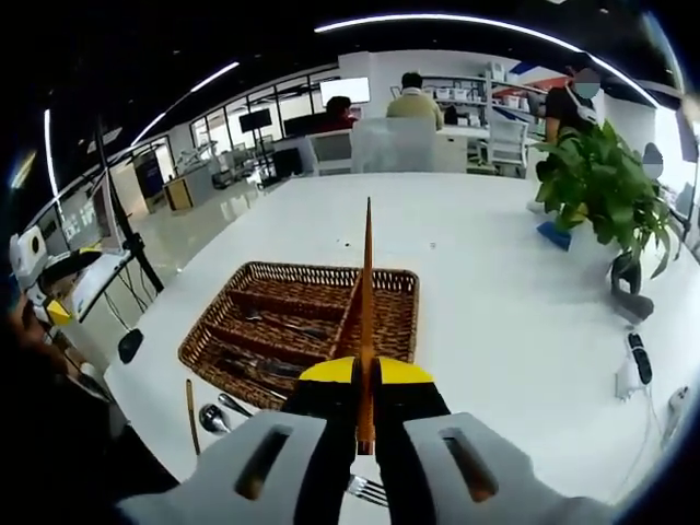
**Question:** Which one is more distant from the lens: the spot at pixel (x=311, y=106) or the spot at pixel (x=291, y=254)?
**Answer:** the spot at pixel (x=311, y=106)

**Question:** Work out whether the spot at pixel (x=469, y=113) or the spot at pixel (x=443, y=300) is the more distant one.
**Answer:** the spot at pixel (x=469, y=113)

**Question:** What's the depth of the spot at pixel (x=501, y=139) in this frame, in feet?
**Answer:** 6.7 feet

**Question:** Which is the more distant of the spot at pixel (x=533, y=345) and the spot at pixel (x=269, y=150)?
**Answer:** the spot at pixel (x=269, y=150)

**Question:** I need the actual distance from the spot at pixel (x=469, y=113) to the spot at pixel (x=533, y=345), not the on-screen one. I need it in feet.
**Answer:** 17.1 feet

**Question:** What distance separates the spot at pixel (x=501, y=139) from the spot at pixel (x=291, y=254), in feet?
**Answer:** 8.6 feet

